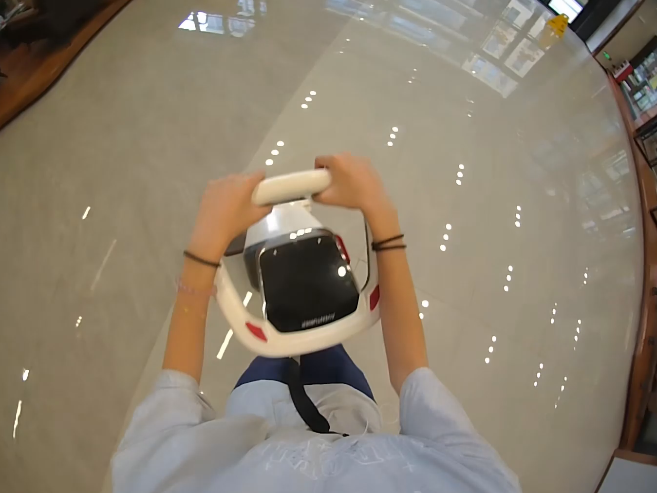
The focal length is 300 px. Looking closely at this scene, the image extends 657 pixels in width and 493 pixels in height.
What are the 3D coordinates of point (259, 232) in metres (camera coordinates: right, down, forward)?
(-0.129, -0.027, 0.557)

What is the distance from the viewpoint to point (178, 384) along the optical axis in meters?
0.31

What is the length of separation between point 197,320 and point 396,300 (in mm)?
261

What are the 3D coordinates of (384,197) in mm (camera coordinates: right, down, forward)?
(76, -66, 398)

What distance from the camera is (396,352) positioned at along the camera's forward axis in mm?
388

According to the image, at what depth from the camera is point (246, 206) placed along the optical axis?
1.246ft

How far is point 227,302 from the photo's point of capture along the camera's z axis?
384mm

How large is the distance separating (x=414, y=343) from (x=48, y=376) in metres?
1.94

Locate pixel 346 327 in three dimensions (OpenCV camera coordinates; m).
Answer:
(0.028, 0.117, 0.426)

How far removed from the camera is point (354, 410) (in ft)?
1.66

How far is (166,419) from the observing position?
256 mm

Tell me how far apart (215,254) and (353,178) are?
20.6 cm

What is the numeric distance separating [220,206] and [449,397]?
37.5cm

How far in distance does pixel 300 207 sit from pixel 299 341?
0.32 meters

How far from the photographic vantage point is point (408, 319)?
1.274 feet

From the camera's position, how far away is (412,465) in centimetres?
22.8

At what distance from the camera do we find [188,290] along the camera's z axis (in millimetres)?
333

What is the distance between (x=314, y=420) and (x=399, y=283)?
0.894ft
